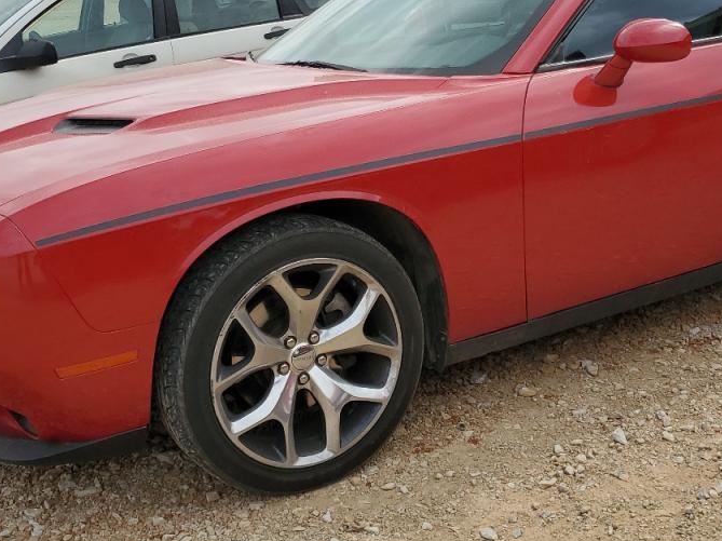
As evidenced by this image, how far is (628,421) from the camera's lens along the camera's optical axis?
3288mm

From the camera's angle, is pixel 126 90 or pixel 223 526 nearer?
pixel 223 526

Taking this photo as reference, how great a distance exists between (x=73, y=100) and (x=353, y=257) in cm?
119

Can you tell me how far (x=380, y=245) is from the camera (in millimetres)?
2960

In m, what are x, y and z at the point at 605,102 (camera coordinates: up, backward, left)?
(0.53, -3.24, -0.77)

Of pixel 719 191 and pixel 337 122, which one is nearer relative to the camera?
pixel 337 122

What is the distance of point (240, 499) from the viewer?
3026 mm

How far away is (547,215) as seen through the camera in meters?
3.19

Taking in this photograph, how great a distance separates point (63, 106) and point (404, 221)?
1186 mm

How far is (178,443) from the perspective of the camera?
9.30 ft

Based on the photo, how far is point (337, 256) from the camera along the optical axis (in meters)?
2.86

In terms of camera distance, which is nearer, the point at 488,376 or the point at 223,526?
the point at 223,526

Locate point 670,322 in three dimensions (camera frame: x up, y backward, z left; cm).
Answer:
(-20, -400, -120)

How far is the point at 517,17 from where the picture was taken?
11.0 ft

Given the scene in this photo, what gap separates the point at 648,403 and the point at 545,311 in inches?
18.4

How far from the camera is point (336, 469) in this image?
300 centimetres

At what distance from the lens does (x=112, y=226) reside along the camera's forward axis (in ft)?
8.53

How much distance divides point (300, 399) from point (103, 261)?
2.42 ft

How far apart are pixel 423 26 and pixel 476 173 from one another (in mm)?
788

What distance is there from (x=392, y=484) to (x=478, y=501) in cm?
26

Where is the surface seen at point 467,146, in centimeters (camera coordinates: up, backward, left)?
(36, -303, -31)
